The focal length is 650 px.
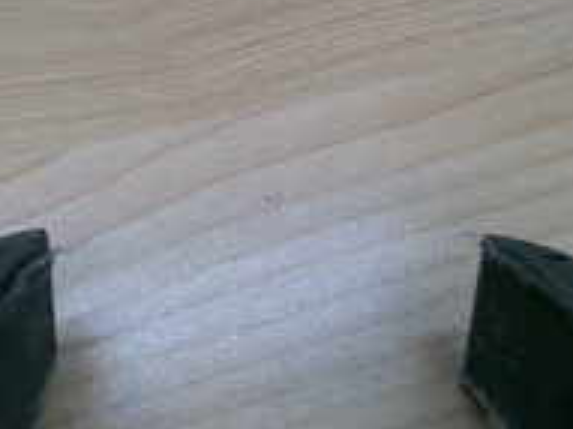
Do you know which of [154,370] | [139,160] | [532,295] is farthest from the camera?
[139,160]

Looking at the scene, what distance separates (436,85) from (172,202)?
0.062 m

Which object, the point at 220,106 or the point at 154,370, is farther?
the point at 220,106

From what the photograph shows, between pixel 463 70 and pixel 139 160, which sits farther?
pixel 463 70

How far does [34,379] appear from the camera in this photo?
79mm

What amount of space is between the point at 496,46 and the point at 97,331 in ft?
0.343

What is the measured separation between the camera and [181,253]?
0.114m

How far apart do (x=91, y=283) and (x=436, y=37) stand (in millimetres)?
92

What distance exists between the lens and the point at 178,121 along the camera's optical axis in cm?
12.9

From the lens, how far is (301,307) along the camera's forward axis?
4.38 inches

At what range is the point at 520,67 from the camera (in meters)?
0.147

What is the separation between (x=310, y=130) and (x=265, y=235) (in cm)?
2.6

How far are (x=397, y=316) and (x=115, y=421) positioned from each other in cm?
5.0

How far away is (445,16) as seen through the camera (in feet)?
0.502

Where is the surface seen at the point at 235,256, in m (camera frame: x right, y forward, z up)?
(-0.009, 0.115, -0.007)

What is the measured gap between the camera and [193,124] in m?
0.129

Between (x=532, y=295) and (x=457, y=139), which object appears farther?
(x=457, y=139)

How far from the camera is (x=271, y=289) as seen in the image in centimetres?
11.2

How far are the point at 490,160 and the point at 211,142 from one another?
5.4 centimetres

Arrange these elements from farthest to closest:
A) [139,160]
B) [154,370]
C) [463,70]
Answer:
[463,70] > [139,160] > [154,370]

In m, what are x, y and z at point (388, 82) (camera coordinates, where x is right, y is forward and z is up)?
(0.021, 0.141, 0.027)

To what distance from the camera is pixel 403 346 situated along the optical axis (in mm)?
110

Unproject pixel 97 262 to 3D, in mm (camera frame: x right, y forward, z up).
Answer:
(-33, 111, -8)
